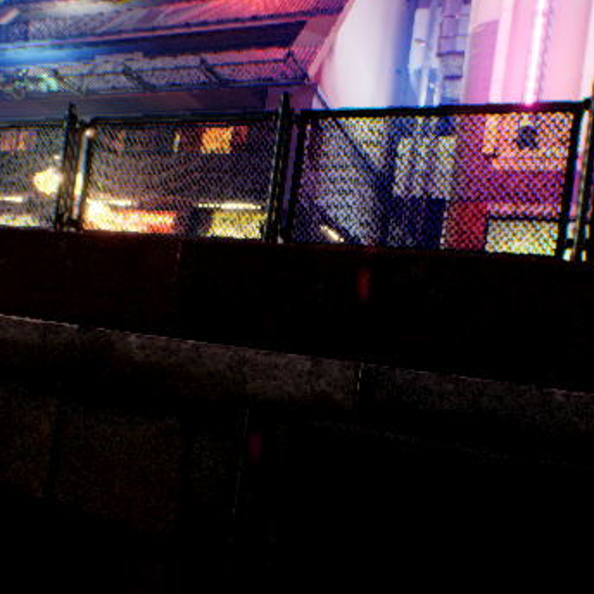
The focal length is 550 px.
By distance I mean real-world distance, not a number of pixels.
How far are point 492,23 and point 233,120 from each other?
12005 millimetres

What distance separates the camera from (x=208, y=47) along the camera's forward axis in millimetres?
20625

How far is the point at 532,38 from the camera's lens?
1232 cm

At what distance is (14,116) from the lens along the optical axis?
69.0 ft

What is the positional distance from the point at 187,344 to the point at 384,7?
19763mm

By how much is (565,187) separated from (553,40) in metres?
12.0

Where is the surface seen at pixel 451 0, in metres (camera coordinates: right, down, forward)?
(4.67, -8.68, 17.41)

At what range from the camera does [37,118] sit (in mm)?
20738

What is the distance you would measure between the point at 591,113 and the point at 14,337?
4466 mm

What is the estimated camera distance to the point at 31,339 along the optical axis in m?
4.29

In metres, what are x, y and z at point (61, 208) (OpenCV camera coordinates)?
(-2.24, -0.80, 5.49)

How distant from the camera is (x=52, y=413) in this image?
4.33 meters

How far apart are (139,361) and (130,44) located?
782 inches

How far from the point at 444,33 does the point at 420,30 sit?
3.96 metres

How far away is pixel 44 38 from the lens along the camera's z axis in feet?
73.7

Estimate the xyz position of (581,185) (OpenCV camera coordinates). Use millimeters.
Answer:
(1900, -714, 3709)

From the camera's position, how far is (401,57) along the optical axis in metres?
22.9

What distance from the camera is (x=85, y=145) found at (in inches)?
777
